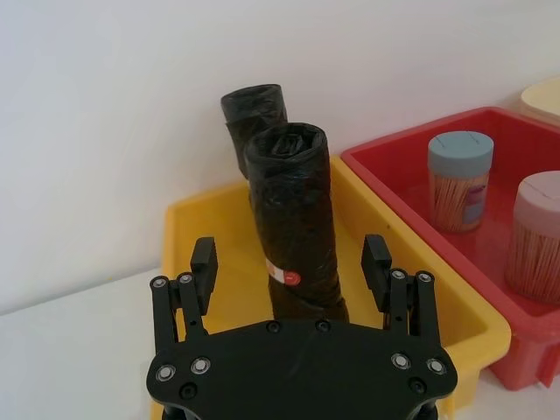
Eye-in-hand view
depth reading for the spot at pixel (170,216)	0.32 m.
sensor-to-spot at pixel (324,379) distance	0.10 m.
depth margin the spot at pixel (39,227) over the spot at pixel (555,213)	0.09 m.
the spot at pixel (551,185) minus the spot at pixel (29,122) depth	-0.04 m.
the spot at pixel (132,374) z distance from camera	0.27 m.
